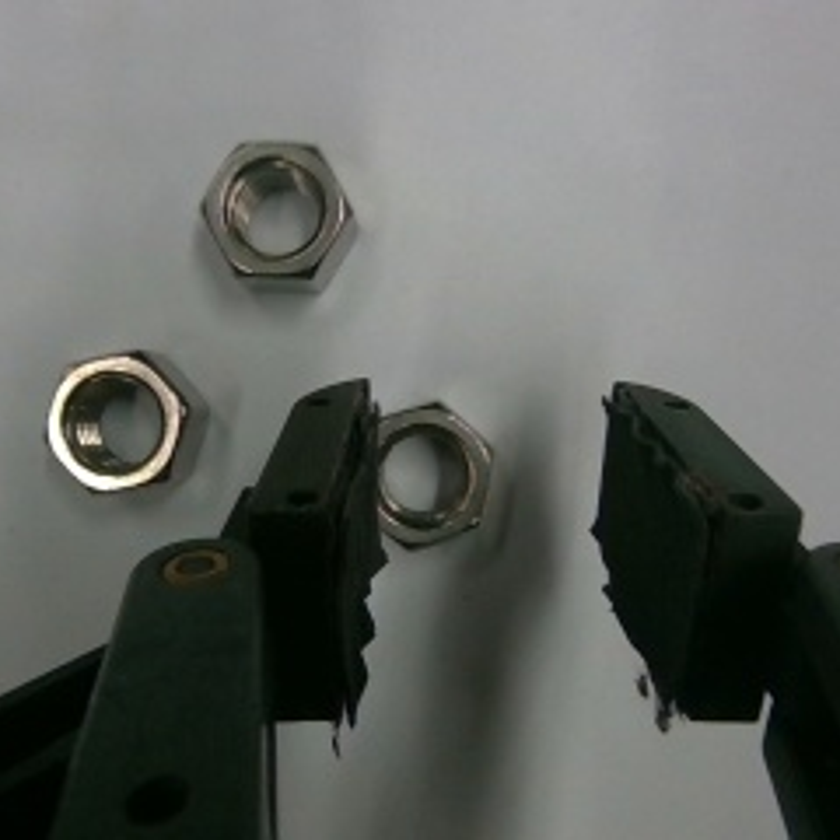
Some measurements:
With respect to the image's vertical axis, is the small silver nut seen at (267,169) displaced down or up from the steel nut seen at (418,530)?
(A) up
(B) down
A
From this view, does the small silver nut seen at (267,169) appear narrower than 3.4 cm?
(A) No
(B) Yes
B
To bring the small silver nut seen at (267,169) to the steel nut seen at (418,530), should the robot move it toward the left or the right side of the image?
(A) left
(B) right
B
